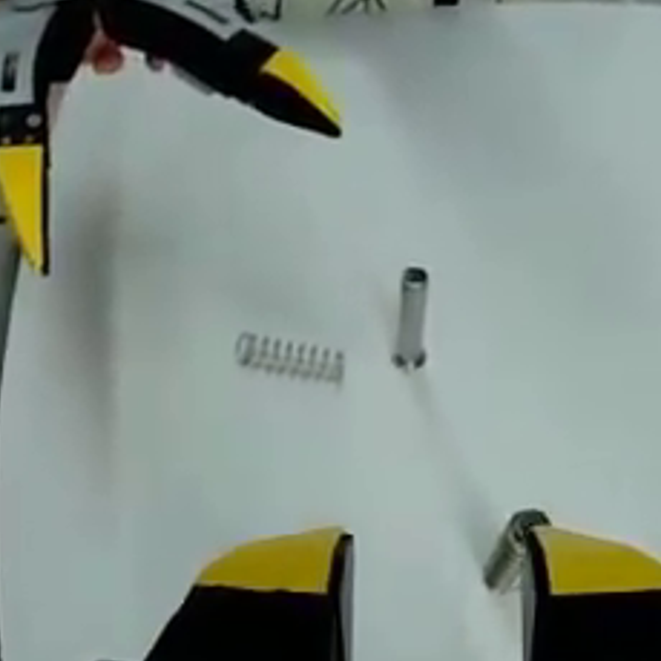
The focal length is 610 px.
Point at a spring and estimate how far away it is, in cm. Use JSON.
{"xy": [260, 352], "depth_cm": 29.4}
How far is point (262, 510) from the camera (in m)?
0.233
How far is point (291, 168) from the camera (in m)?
0.413
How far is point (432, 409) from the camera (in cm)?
27.7
